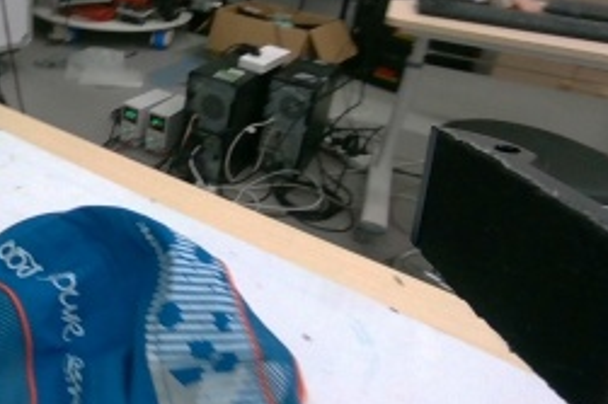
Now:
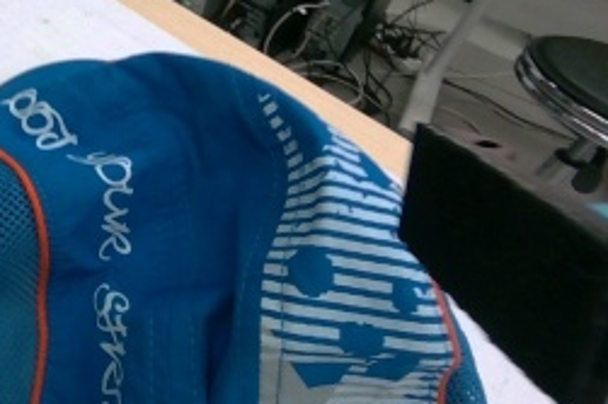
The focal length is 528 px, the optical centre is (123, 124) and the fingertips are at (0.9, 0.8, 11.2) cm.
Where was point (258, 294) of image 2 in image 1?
[144, 334]
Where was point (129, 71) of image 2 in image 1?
[69, 220]
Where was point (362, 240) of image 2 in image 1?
[194, 293]
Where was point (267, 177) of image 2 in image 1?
[150, 269]
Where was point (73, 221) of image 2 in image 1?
[43, 316]
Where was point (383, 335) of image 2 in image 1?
[213, 344]
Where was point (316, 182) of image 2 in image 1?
[167, 266]
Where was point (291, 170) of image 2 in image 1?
[159, 262]
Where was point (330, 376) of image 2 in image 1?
[193, 374]
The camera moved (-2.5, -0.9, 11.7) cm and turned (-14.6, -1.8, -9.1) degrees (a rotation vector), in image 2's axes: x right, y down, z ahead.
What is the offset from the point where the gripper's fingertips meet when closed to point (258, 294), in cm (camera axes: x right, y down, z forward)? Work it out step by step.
Match in image 1: (144, 334)
Lens distortion: small
Corrected for the turn = (144, 334) rotated by (14.6, 1.8, 9.1) degrees = (138, 192)
Disparity in x = 138 - 258 = -120 px
Pixels from centre = 138 - 123 = 15 px
Depth = (focal length * move right - pixels from centre * move ahead) / disparity = (528 * (-2.5) - 15 * 11.7) / (-120) = (-1320 - 175.5) / (-120) = -1495.5 / (-120) = 12.5 cm
Right of the camera = (x - centre x) * depth / focal length = (258 - 123) * 12.5 / 528 = 3.2 cm
Down from the camera = (y - centre y) * depth / focal length = (294 - 124) * 12.5 / 528 = 4.0 cm
From the fingertips = (right, down, depth) - fingertips = (3.2, 4.0, 12.5) - (0.9, 0.8, 11.2) = (2.3, 3.2, 1.3) cm
Is that point where the fingertips would close? no
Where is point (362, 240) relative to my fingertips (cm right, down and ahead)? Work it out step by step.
Match in image 1: (194, 293)
Lens distortion: small
Corrected for the turn = (194, 293) rotated by (14.6, 1.8, 9.1) degrees = (191, 164)
Disparity in x = 191 - 362 = -171 px
Pixels from centre = 191 - 123 = 68 px
Depth = (focal length * move right - pixels from centre * move ahead) / disparity = (528 * (-2.5) - 68 * 11.7) / (-171) = (-1320 - 795.6) / (-171) = -2115.6 / (-171) = 12.4 cm
Right of the camera = (x - centre x) * depth / focal length = (362 - 123) * 12.4 / 528 = 5.6 cm
Down from the camera = (y - centre y) * depth / focal length = (240 - 124) * 12.4 / 528 = 2.7 cm
From the fingertips = (right, down, depth) - fingertips = (5.6, 2.7, 12.4) - (0.9, 0.8, 11.2) = (4.7, 1.9, 1.2) cm
Is that point where the fingertips would close? no
